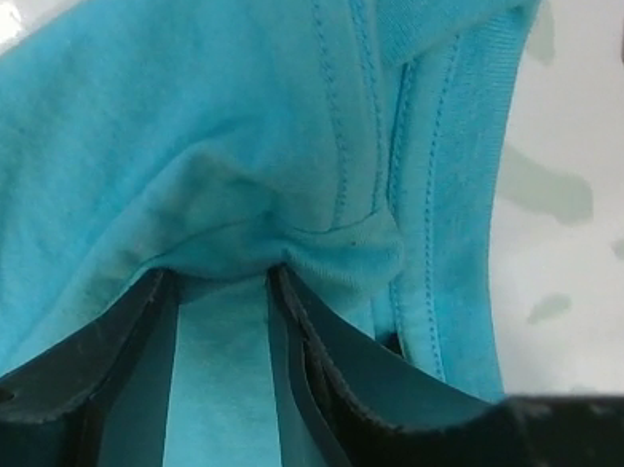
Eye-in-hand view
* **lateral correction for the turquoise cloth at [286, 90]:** right
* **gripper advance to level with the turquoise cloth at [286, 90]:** 16 mm
